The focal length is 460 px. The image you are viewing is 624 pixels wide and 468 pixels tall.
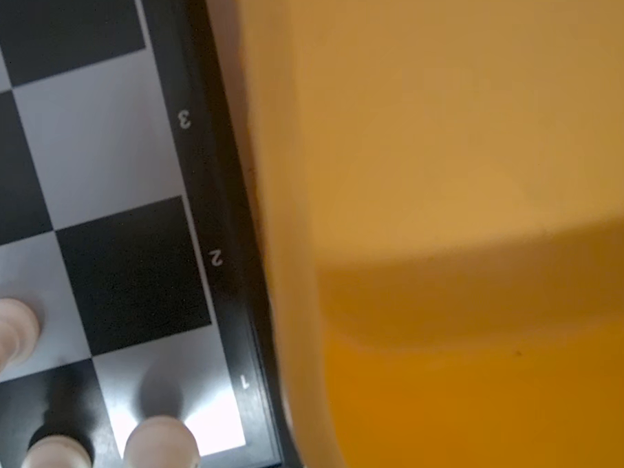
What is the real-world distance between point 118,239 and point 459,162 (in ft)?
0.30

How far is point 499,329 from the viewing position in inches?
6.06

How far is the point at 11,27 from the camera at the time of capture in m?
0.09

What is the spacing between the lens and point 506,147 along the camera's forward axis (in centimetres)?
14.4

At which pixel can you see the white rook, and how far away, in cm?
[162, 455], 9.7 cm

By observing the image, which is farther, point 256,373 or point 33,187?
point 256,373

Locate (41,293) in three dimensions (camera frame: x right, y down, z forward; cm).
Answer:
(-6.5, 1.3, 10.0)

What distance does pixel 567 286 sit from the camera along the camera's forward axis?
15.8 centimetres

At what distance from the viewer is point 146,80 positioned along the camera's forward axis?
0.10 m

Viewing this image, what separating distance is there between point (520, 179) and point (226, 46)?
8.5 cm

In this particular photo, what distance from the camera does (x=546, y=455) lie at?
0.12 meters

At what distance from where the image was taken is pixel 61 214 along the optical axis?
0.10 m

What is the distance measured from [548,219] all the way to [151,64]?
0.372 ft

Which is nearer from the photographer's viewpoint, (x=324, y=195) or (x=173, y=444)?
(x=173, y=444)

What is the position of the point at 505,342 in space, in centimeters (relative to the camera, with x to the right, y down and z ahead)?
(5.1, 2.9, 15.4)

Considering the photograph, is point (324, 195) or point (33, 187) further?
point (324, 195)

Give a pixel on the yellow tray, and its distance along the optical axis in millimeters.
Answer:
(523,134), 144 millimeters

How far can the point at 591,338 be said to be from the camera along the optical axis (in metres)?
0.16

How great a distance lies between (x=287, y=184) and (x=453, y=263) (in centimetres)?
9.3
